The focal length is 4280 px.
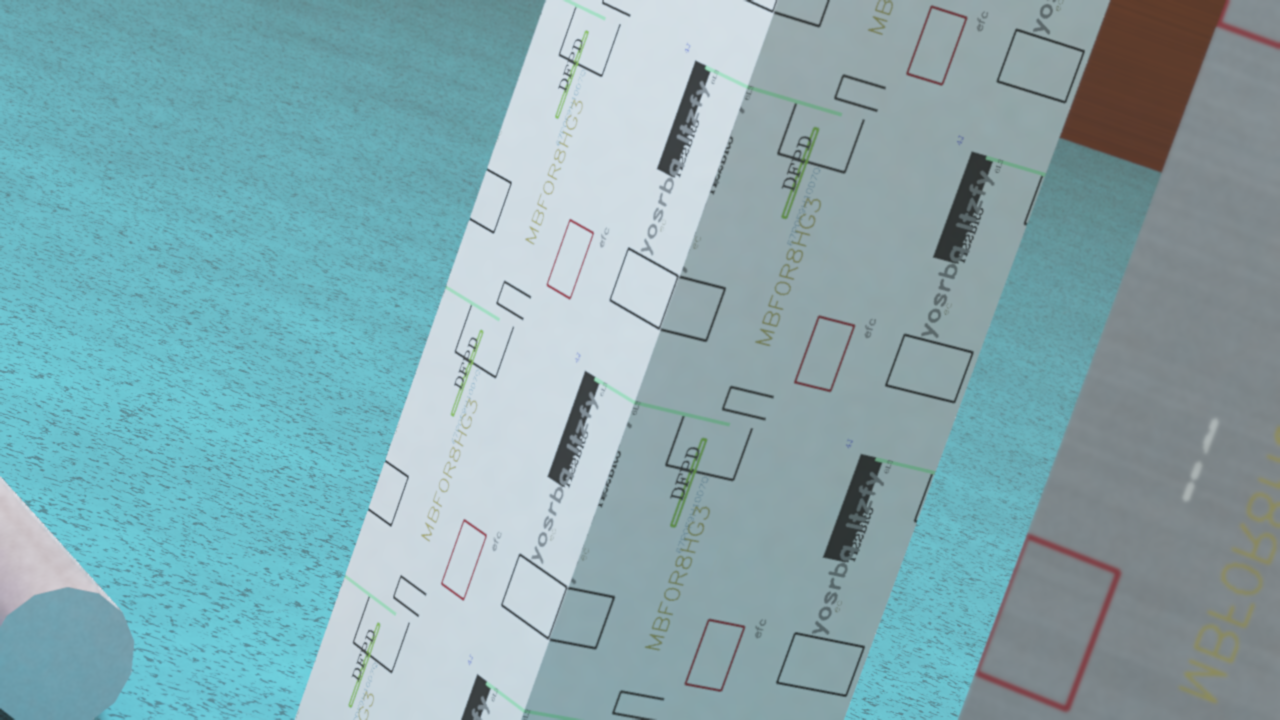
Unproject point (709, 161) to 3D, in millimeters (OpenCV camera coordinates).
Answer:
(12, -34, 722)

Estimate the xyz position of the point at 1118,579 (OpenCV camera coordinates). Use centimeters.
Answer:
(5.2, 2.4, 46.3)

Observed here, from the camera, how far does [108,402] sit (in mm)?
1048

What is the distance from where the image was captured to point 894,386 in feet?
2.478

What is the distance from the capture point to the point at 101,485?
95.6cm

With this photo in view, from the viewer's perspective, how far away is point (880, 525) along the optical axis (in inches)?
30.06

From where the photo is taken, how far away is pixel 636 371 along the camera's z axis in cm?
72.7

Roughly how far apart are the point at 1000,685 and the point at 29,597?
314 millimetres

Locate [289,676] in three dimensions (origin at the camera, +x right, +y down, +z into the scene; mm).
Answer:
(-70, 63, 849)

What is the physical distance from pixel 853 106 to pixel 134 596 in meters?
0.216

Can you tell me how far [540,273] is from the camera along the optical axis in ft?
2.480

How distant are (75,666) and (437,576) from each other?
0.216 ft

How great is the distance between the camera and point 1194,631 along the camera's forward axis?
46.2cm

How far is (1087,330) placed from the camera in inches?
77.83

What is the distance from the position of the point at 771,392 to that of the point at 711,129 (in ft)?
0.161

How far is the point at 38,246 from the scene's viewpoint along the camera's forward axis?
4.024ft

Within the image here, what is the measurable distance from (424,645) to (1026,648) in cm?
30.7

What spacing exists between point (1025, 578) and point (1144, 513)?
15 mm
